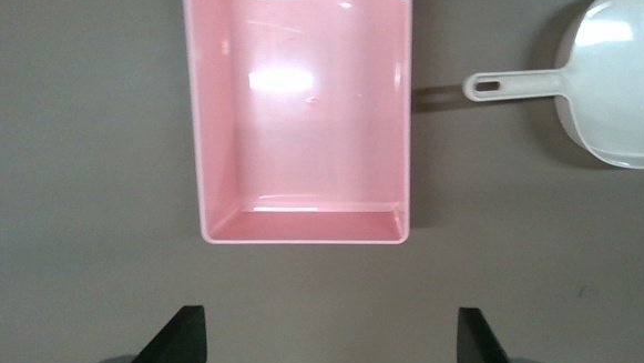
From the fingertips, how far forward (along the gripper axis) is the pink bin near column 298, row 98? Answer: 42.0 cm.
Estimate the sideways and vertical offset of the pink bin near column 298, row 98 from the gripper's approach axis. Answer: Left: 6.9 cm and up: 12.1 cm.
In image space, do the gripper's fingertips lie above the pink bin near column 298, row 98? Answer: No.
